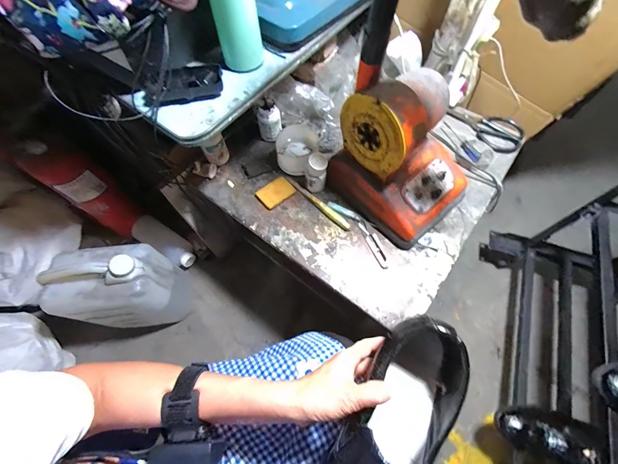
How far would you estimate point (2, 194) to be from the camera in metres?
0.793

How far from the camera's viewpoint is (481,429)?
0.741 meters

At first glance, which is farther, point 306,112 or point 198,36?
point 306,112

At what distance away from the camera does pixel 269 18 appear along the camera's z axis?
451 millimetres

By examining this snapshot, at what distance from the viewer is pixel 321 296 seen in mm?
877

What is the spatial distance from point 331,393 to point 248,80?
47.1cm

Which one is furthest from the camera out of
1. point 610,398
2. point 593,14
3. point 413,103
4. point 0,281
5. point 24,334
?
point 0,281

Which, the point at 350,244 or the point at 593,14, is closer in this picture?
the point at 593,14

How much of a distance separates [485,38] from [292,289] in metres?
0.771

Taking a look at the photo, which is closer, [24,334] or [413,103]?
[413,103]

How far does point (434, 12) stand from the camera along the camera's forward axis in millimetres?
679

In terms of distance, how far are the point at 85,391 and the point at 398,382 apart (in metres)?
0.310

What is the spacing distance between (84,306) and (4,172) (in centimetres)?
47.6

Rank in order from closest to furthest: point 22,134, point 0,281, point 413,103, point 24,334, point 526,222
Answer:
point 413,103 → point 22,134 → point 24,334 → point 0,281 → point 526,222

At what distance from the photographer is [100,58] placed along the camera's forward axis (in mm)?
371

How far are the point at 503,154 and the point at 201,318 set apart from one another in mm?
914

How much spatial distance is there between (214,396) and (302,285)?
0.596 m

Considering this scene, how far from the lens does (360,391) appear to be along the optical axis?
26.2cm

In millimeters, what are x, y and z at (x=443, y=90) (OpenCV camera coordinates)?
(213, -224, 446)

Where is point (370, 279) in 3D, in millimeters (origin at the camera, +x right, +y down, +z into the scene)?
(114, 88, 518)

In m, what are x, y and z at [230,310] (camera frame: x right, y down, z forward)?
(-0.244, 0.247, 0.880)

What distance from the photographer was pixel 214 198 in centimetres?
59.3

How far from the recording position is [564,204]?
966mm
